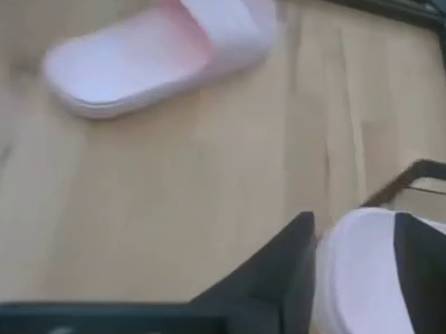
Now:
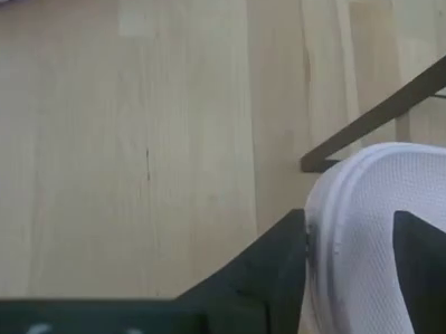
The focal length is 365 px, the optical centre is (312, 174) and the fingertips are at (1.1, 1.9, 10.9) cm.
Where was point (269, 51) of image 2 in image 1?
[299, 155]
